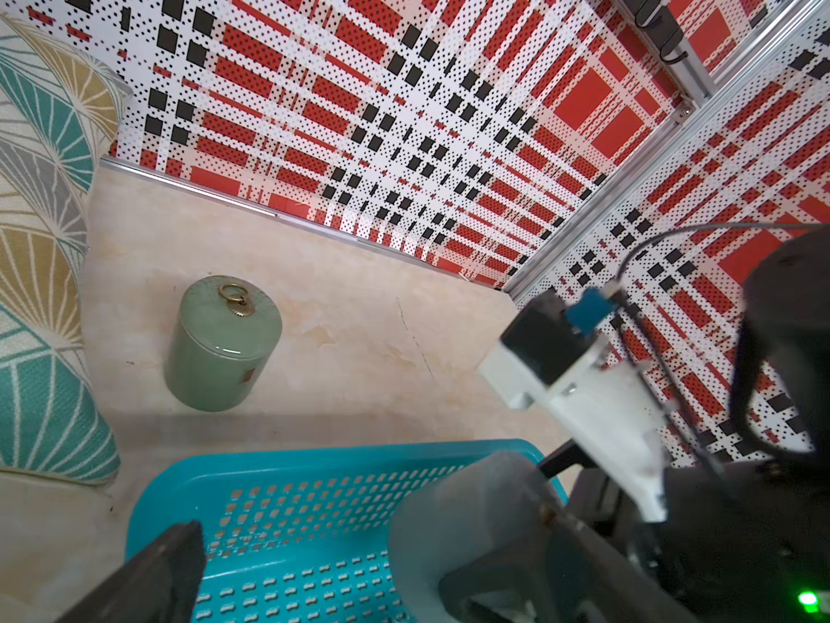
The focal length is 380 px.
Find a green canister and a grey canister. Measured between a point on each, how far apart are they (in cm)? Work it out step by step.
Green canister: pixel (226, 347), depth ≈ 28.6 cm
Grey canister: pixel (458, 538), depth ≈ 19.8 cm
Difference in the image plane ≈ 18.1 cm
Depth difference = 28.6 − 19.8 = 8.8 cm
Distance = √(difference in the image plane² + depth difference²) = √(18.1² + 8.8²) = 20.1 cm
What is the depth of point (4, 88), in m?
0.253
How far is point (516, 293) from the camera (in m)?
0.916
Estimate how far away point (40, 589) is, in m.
0.219
